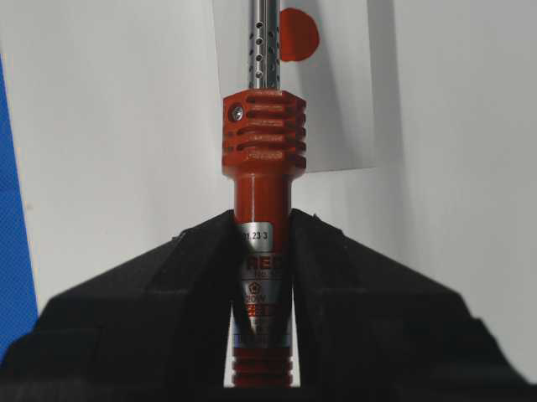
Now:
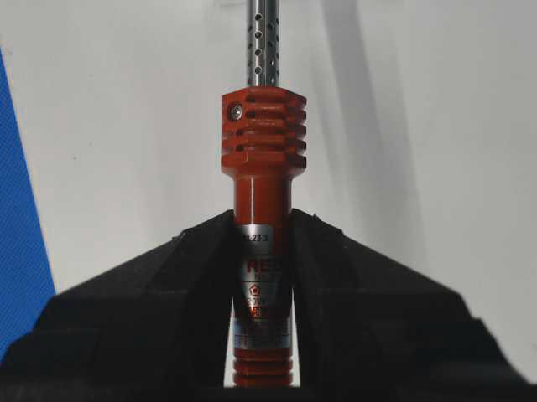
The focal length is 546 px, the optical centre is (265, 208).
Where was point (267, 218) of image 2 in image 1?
moved
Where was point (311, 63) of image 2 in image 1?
hidden
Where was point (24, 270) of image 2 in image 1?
out of view
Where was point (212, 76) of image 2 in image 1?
hidden
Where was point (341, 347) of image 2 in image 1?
on the gripper
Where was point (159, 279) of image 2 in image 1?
on the gripper
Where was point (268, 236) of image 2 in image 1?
moved
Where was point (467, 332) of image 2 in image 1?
on the gripper
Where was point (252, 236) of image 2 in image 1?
moved
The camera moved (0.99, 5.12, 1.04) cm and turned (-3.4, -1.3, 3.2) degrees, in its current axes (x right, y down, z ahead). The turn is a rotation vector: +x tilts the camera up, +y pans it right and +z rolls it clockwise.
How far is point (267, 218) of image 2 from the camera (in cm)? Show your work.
In image 1: it moved, so can't triangulate
Depth: about 14.8 cm
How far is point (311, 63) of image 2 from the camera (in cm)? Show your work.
In image 1: hidden, so can't triangulate
Depth: about 20.7 cm
